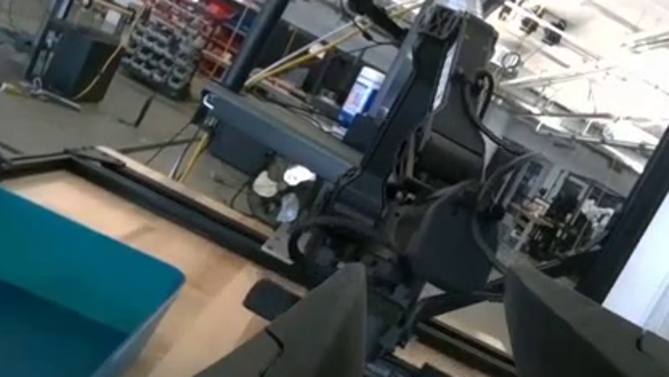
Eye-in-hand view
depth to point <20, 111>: 350.2 centimeters
